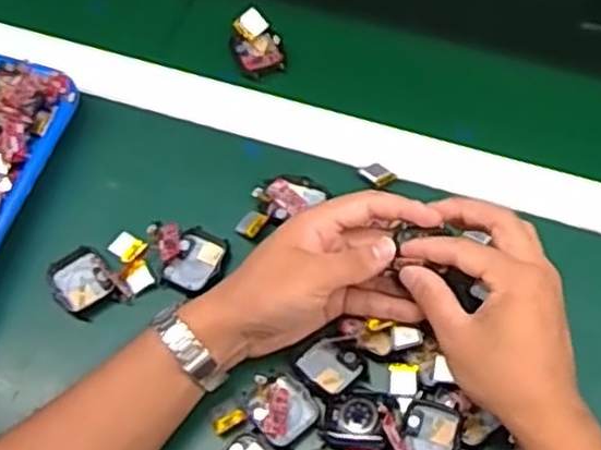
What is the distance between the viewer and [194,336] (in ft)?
1.47

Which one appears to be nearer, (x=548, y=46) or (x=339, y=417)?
(x=339, y=417)

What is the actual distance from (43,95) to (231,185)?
5.91 inches

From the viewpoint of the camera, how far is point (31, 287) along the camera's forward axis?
528 mm

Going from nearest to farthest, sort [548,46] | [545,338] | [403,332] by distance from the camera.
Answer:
1. [545,338]
2. [403,332]
3. [548,46]

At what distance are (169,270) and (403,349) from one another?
16.8cm

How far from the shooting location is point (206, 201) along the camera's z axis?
0.56 m

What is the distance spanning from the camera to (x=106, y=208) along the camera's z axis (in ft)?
1.82

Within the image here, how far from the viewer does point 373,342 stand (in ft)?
1.62

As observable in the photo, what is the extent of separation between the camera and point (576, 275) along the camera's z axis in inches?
19.99

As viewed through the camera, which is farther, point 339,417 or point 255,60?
point 255,60

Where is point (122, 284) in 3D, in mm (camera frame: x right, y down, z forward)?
(-119, 41, 526)

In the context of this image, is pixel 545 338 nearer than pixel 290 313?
Yes

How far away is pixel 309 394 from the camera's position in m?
0.48

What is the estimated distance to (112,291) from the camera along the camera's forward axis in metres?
0.53

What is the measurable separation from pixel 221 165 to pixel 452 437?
0.841 feet

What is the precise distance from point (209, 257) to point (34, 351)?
0.13 m

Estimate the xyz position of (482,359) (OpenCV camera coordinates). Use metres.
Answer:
(0.099, 0.073, 0.408)

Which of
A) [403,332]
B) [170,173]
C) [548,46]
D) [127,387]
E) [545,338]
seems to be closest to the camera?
[545,338]

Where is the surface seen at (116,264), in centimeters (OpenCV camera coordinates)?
(-12.5, 2.7, 53.4)

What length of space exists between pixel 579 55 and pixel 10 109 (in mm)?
951

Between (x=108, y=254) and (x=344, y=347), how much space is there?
17.5cm

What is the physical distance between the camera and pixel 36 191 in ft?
1.81
